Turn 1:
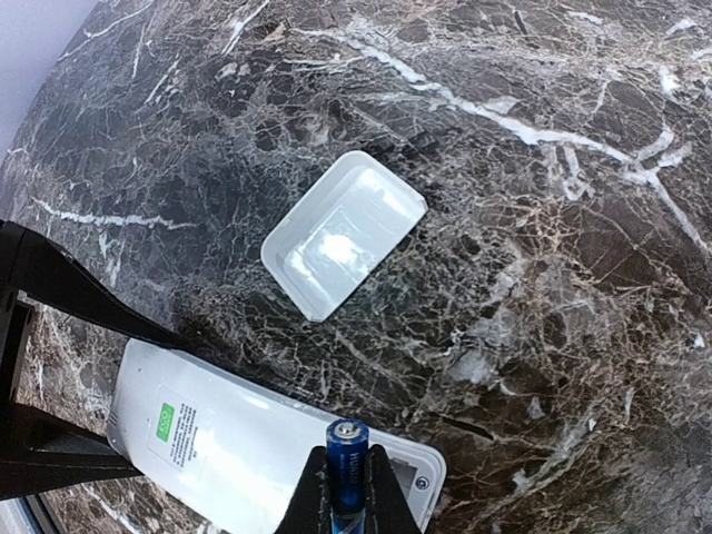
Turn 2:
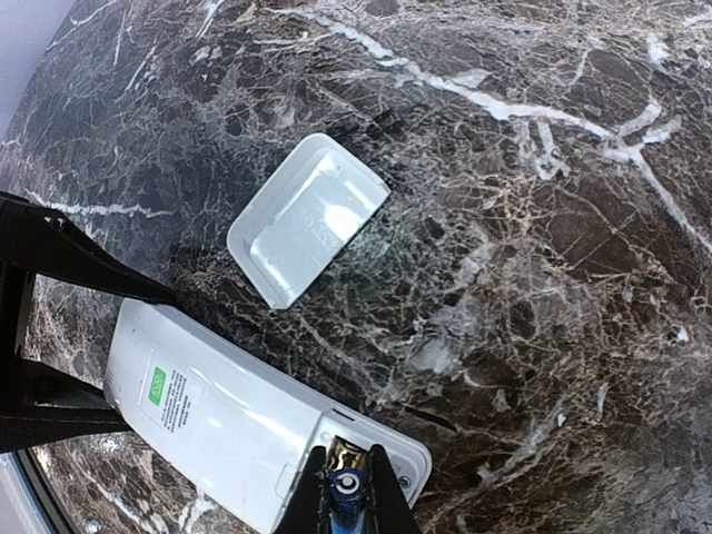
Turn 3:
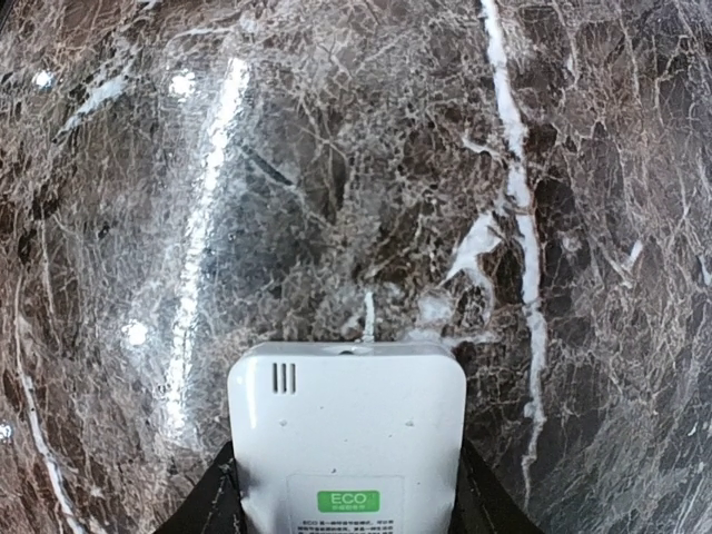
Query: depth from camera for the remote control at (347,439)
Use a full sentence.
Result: The camera is separated from the remote control at (347,439) by 7.8 cm.
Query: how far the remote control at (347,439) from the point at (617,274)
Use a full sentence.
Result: A straight line from the remote control at (347,439) to the point at (617,274) would be 9.1 cm long.
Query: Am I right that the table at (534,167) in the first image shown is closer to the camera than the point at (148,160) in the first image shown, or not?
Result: Yes
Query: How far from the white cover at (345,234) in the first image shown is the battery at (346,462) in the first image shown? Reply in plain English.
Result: Straight-line distance, the battery at (346,462) in the first image shown to the white cover at (345,234) in the first image shown: 8.1 cm.
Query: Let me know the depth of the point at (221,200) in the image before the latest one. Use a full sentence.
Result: The picture puts the point at (221,200) in the image before the latest one at a depth of 15.7 cm.
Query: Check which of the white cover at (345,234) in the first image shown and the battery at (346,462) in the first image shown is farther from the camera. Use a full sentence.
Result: Between the white cover at (345,234) in the first image shown and the battery at (346,462) in the first image shown, the one lying at greater depth is the white cover.
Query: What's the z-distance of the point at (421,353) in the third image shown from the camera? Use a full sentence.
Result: The point at (421,353) in the third image shown sits 8.0 cm from the camera.
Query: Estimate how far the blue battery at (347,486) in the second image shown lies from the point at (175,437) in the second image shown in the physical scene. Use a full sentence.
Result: The blue battery at (347,486) in the second image shown lies at a distance from the point at (175,437) in the second image shown of about 8.0 cm.
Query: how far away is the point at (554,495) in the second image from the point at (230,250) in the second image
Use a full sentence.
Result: The real-world distance between the point at (230,250) in the second image and the point at (554,495) in the second image is approximately 13.7 cm.
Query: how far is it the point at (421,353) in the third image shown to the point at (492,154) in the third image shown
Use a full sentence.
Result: The vector from the point at (421,353) in the third image shown to the point at (492,154) in the third image shown has a length of 5.7 cm.
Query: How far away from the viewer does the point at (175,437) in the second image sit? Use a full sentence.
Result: Measured from the camera, the point at (175,437) in the second image is 12.6 cm away.
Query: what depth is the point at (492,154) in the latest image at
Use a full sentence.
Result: The depth of the point at (492,154) in the latest image is 9.5 cm.
